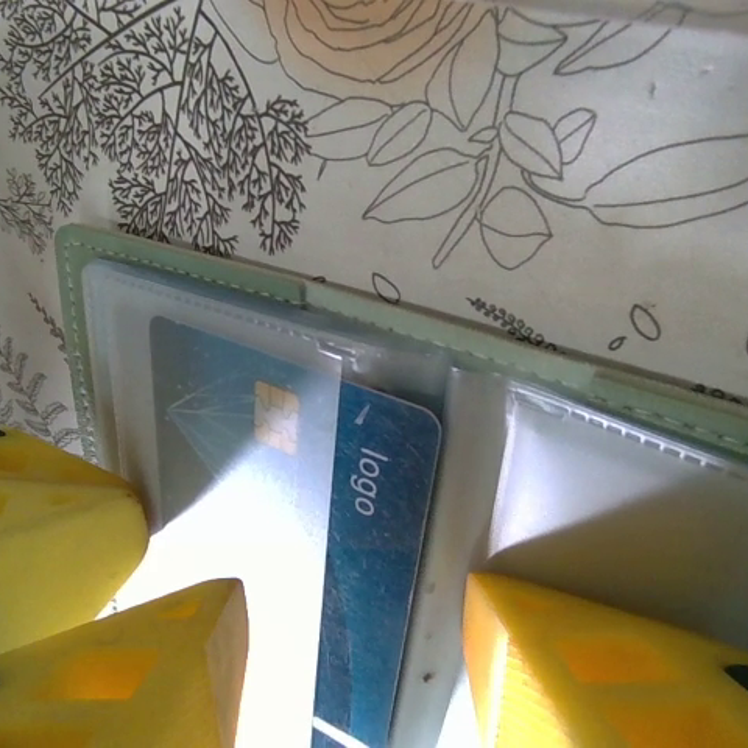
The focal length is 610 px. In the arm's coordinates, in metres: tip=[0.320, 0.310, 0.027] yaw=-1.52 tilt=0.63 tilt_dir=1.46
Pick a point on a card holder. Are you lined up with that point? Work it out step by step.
Card holder: pixel (591, 479)
Spot straight below the gripper: (387, 574)
Error right in the picture ≈ 0.029 m
Error up in the picture ≈ 0.026 m
Picture right, in the arm's axes = (cos(yaw), sin(yaw)) = (cos(-1.52), sin(-1.52)) = (0.051, -0.999)
Picture up, in the arm's axes = (-sin(yaw), cos(yaw)) = (0.999, 0.051)
Move = error right × picture right + error up × picture up = 0.029 × (0.051, -0.999) + 0.026 × (0.999, 0.051) = (0.027, -0.028) m
Goal = tip + move = (0.320, 0.310) + (0.027, -0.028) = (0.347, 0.282) m
Length of the move = √(0.027² + (-0.028)²) = 0.039 m
Lined up (within 0.02 m)? 0.039 ≥ 0.02, so no
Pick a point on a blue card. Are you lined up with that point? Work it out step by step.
Blue card: pixel (387, 435)
Spot straight below the gripper: (387, 574)
Error right in the picture ≈ 0.000 m
Error up in the picture ≈ 0.025 m
Picture right, in the arm's axes = (cos(yaw), sin(yaw)) = (cos(-1.52), sin(-1.52)) = (0.051, -0.999)
Picture up, in the arm's axes = (-sin(yaw), cos(yaw)) = (0.999, 0.051)
Move = error right × picture right + error up × picture up = 0.000 × (0.051, -0.999) + 0.025 × (0.999, 0.051) = (0.025, 0.001) m
Goal = tip + move = (0.320, 0.310) + (0.025, 0.001) = (0.345, 0.311) m
Length of the move = √(0.025² + 0.001²) = 0.025 m
Lined up (within 0.02 m)? 0.025 ≥ 0.02, so no
